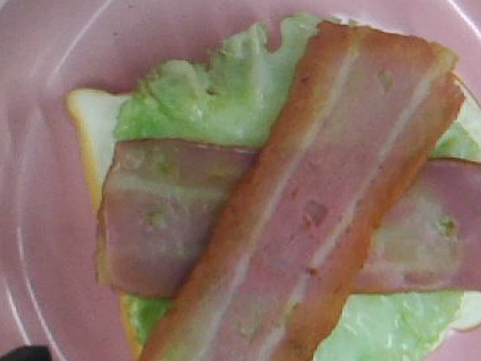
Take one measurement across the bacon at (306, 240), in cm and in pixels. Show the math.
True size ≈ 4.4 cm
Edge pixels: (229, 198), (359, 269)
Size in the image = √((359 - 229)² + (269 - 198)²) = 148 px
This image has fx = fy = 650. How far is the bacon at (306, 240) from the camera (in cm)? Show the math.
Depth = focal length · true size / size in the image = 650 · 4.4 / 148 = 19.3 cm
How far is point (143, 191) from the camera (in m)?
0.174
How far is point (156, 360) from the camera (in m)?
0.174
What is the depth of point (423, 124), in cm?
19.1
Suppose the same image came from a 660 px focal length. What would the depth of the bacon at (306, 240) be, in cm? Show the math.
Depth = focal length · true size / size in the image = 660 · 4.4 / 148 = 19.6 cm
